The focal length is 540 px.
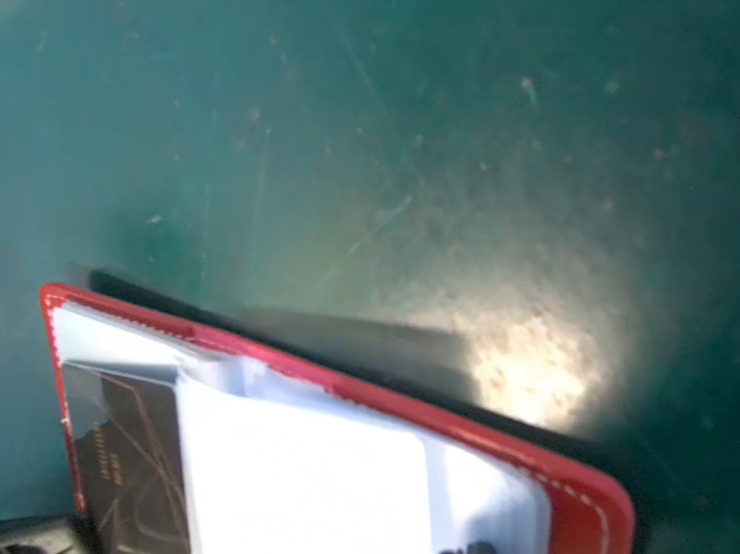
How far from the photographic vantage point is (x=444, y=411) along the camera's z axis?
0.10m

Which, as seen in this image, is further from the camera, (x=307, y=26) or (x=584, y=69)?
(x=307, y=26)

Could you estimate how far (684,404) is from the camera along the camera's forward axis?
0.07m

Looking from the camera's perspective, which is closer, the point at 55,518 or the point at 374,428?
the point at 374,428

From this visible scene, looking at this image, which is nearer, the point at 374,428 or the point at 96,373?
the point at 374,428

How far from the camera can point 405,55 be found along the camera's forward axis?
8.7cm

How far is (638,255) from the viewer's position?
0.07 metres

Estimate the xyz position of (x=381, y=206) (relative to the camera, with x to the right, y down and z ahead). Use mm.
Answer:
(3, -12, 96)

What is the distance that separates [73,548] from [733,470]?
168 millimetres

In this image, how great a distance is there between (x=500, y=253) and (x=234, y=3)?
0.07 metres

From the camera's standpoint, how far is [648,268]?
7.1cm

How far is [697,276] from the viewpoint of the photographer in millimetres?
67

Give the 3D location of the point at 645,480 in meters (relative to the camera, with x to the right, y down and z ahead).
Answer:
(0.042, 0.029, 0.077)

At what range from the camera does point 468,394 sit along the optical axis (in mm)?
93

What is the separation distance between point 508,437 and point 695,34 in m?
0.06

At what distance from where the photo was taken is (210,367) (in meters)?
0.12

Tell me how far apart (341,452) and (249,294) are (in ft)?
0.13

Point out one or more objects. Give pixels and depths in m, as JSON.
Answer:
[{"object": "open holder", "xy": [585, 535], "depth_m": 0.080}]
